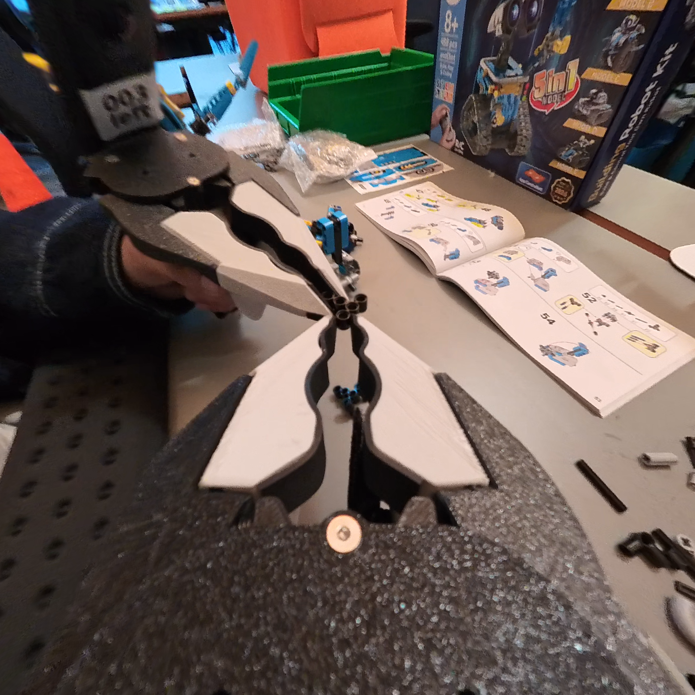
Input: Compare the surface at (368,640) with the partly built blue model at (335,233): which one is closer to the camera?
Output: The surface at (368,640) is closer to the camera.
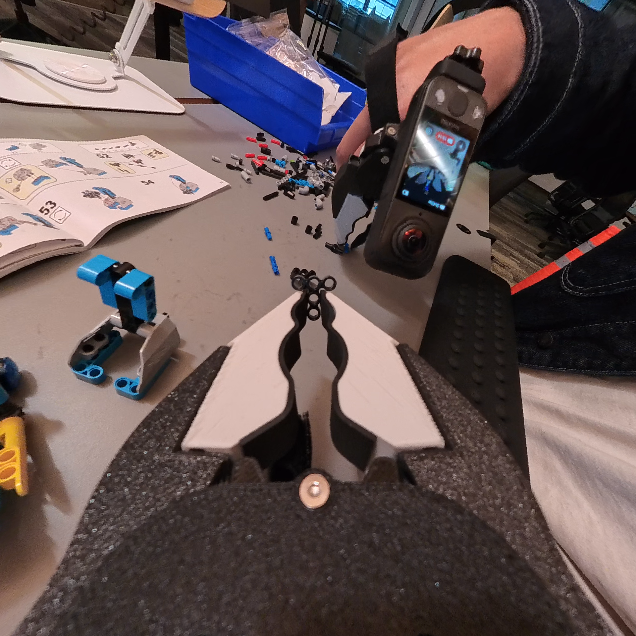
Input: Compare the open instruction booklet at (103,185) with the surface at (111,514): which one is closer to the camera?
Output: The surface at (111,514) is closer to the camera.
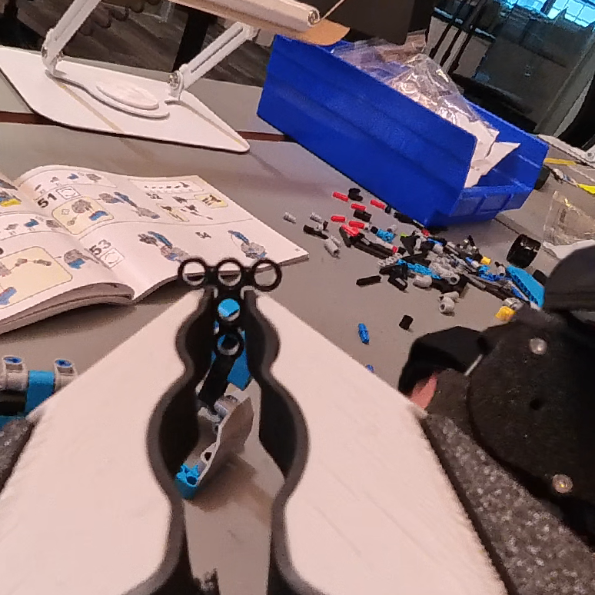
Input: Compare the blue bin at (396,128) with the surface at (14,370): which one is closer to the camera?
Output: The surface at (14,370) is closer to the camera.
